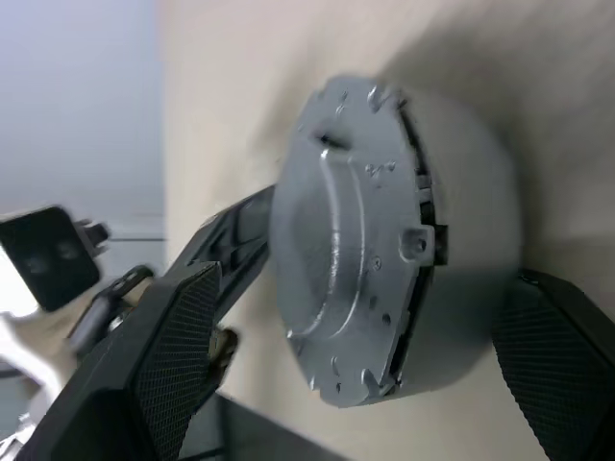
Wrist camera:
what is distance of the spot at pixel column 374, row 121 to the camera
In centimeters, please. I'd estimate 8.2 centimeters.
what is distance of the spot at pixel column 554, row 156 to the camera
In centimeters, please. I'd estimate 8.7 centimeters.
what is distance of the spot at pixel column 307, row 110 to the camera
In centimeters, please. I'd estimate 10.9 centimeters.
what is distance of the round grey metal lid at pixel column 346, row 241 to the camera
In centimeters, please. I'd estimate 8.8 centimeters.
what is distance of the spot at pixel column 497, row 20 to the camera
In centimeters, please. I'd estimate 9.8 centimeters.
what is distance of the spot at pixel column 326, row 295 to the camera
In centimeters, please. I'd estimate 9.3 centimeters.
